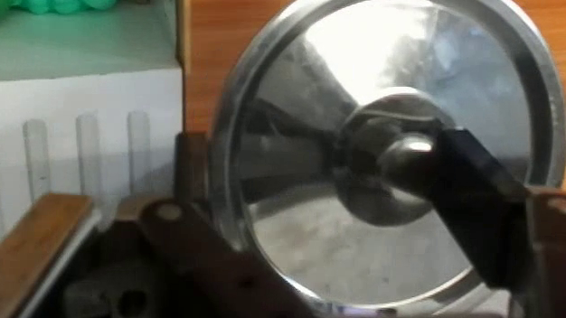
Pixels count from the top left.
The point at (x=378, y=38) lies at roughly 18.0 cm from the camera.
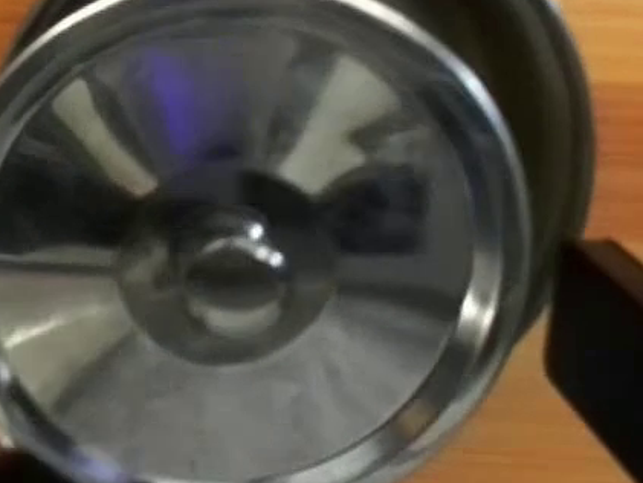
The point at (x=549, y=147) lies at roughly 20.3 cm from the camera.
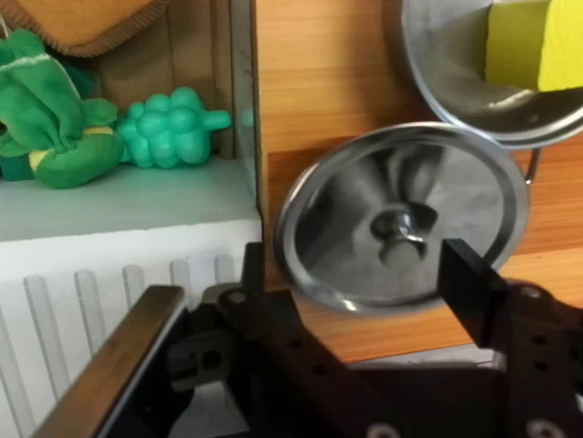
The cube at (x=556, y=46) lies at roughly 14.5 cm from the camera.
